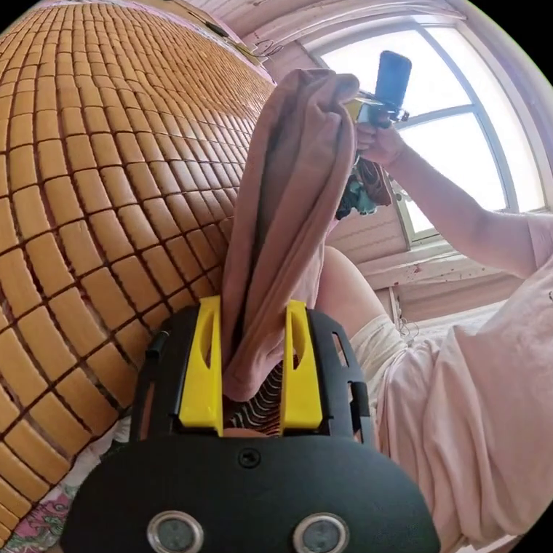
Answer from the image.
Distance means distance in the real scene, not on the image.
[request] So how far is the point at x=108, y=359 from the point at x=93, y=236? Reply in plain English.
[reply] 81 mm
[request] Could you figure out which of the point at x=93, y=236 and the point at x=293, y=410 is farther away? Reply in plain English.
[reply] The point at x=93, y=236 is the more distant one.
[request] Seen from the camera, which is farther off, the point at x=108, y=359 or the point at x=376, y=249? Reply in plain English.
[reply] Probably the point at x=376, y=249.
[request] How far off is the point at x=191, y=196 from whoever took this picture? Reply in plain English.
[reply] Estimated at 187 mm.
